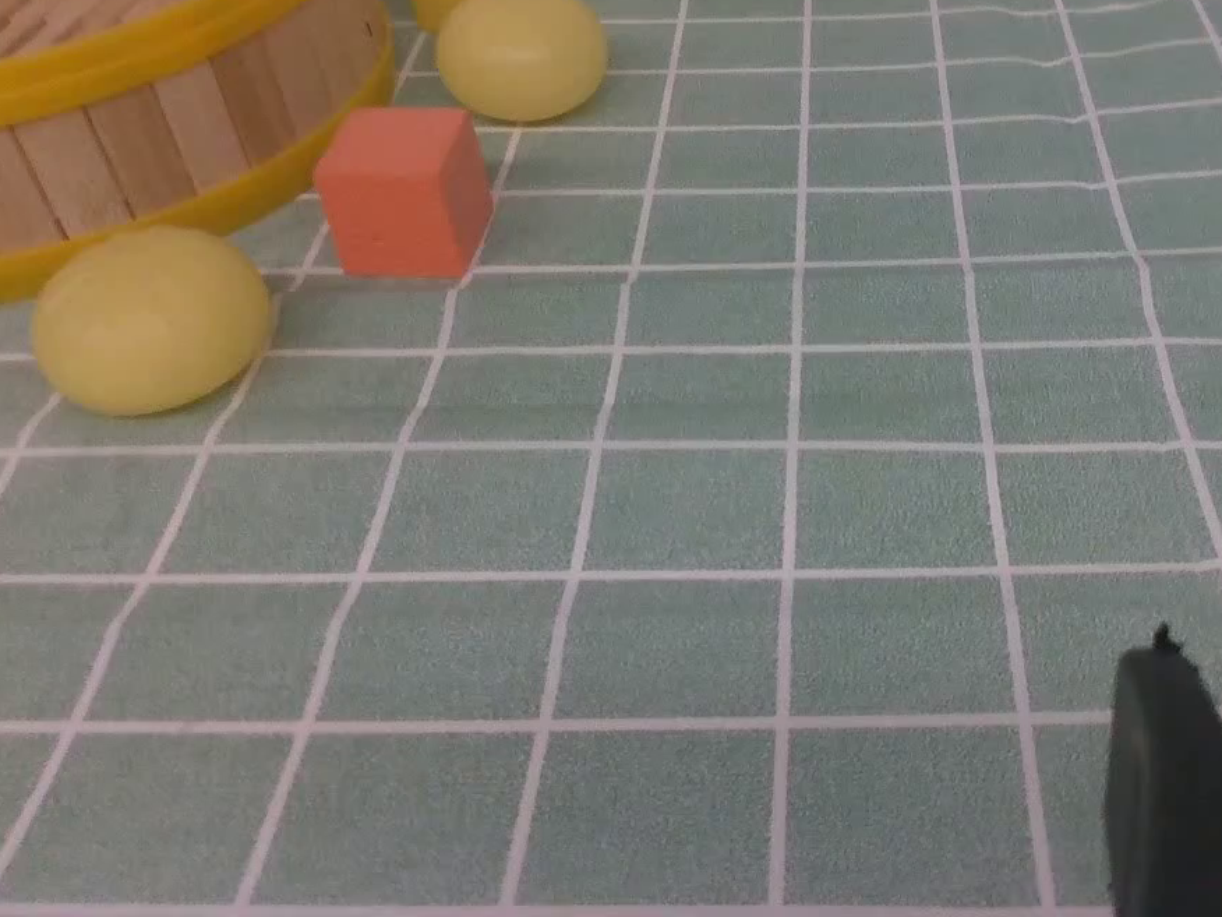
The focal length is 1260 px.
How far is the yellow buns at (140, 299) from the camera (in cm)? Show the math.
True size ≈ 4.7 cm
Endpoints: (111, 237), (190, 404)
Size in pixels = sqrt((190 - 111)^2 + (404 - 237)^2) = 185 px
Depth = focal length * true size / size in pixels = 1260 * 4.7 / 185 = 32.0 cm
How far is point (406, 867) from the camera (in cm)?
23.6
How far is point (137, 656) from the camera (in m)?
0.277
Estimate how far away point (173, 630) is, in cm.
28.2
